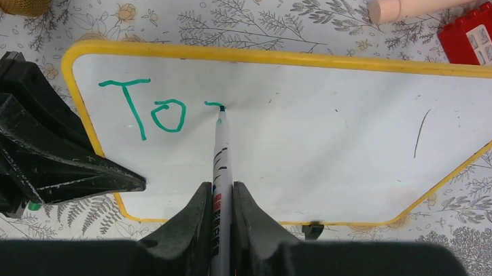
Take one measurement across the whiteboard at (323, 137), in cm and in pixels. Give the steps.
True span: about 29.5 cm
Edges: (90, 133), (491, 141)
Span in the image = sqrt((491 - 90)^2 + (141 - 133)^2) = 401 px
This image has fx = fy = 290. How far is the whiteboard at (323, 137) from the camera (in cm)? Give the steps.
Depth = focal length * true span / span in the image = 290 * 29.5 / 401 = 21.3 cm
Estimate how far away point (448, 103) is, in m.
0.19
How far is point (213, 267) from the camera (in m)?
0.10
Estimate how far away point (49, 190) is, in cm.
23.1
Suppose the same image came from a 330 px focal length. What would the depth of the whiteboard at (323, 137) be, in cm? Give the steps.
Depth = focal length * true span / span in the image = 330 * 29.5 / 401 = 24.3 cm
